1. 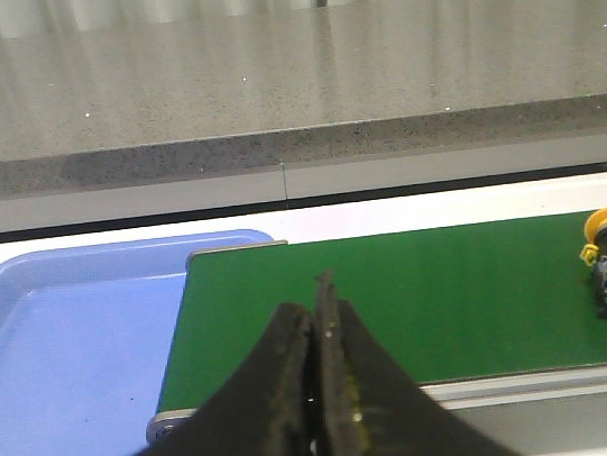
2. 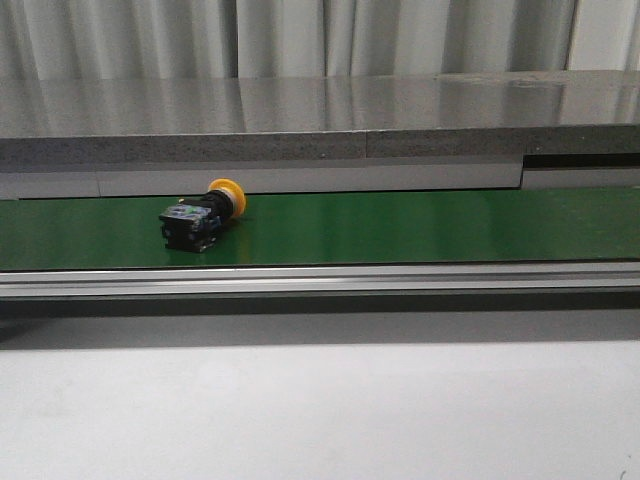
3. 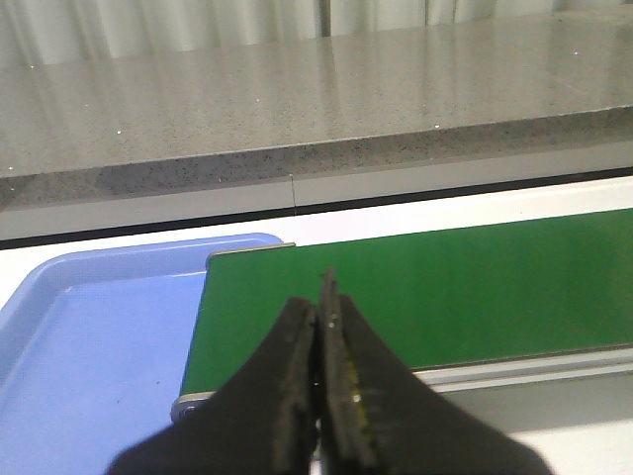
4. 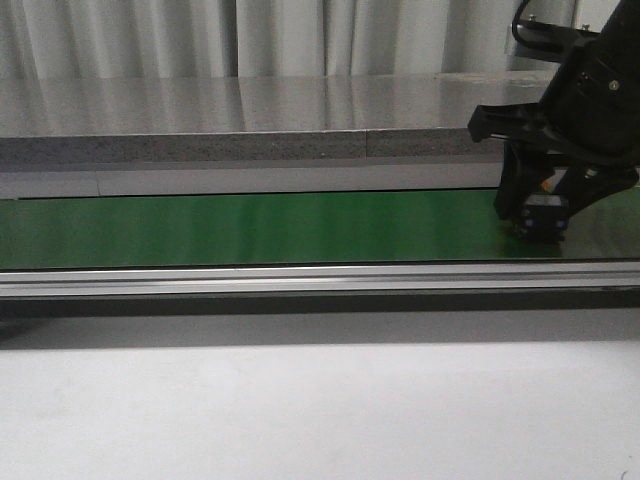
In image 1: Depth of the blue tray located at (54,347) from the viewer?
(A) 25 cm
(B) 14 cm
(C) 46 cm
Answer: (C) 46 cm
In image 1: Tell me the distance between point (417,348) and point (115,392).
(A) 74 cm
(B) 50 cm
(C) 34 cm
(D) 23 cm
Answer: (D) 23 cm
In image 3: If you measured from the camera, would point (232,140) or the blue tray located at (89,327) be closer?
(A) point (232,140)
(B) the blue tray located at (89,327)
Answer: (B) the blue tray located at (89,327)
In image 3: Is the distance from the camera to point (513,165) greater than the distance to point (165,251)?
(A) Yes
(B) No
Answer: (A) Yes
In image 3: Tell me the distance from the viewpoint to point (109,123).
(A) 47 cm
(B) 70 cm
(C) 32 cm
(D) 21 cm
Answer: (B) 70 cm
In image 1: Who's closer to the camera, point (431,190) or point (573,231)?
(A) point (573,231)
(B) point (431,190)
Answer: (A) point (573,231)
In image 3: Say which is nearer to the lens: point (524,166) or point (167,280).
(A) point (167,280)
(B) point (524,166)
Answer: (A) point (167,280)
